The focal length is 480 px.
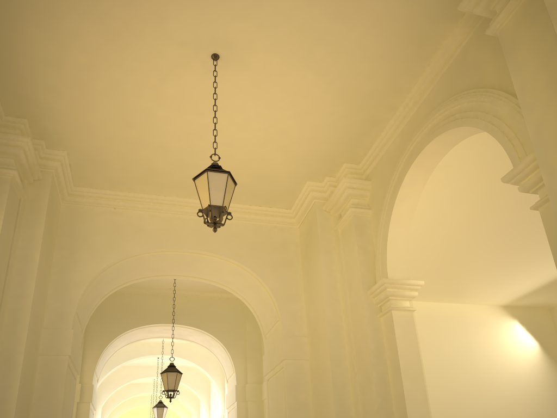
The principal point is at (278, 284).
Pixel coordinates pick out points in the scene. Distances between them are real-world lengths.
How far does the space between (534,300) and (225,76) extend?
44.5 feet

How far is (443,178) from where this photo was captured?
9.03m

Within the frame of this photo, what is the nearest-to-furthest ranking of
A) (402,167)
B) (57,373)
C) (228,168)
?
(402,167)
(57,373)
(228,168)

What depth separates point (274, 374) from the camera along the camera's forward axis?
921cm

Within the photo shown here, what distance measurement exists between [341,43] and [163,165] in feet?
11.7

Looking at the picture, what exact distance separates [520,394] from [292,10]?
13773mm

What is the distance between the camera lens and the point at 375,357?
706 centimetres

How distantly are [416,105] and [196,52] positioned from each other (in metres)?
3.13

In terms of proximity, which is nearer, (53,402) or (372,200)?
(53,402)

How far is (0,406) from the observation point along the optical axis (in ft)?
20.3

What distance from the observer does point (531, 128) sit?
14.2 ft

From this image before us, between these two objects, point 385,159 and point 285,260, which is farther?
point 285,260

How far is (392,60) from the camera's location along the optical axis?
6.27 meters

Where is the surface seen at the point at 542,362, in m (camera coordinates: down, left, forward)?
(2.55, -8.71, 15.74)

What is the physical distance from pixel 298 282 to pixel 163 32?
493 cm

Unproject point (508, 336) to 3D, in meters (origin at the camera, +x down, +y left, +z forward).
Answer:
(1.69, -7.61, 15.77)

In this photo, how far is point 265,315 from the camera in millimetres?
9640

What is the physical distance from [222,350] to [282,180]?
623 cm

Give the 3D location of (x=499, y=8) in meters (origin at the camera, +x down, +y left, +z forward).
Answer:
(-2.82, -2.26, 4.87)

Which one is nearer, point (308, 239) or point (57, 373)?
point (57, 373)

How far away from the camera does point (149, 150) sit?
25.2 ft

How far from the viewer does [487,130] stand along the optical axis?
5199 millimetres

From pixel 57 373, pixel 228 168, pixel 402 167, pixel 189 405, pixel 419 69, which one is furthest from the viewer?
pixel 189 405
